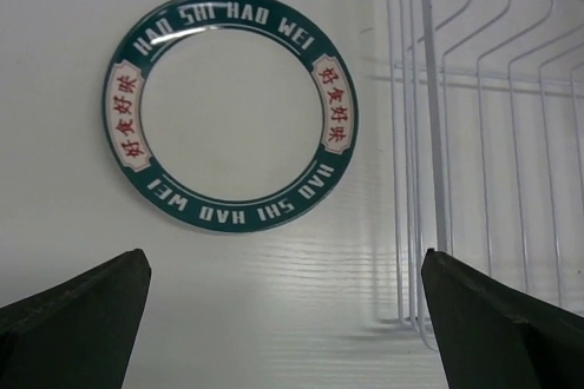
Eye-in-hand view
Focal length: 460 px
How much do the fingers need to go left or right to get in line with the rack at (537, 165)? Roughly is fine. Right by 21cm
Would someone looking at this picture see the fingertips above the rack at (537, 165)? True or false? False
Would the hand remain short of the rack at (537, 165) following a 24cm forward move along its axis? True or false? False
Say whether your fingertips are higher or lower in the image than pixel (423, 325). Higher
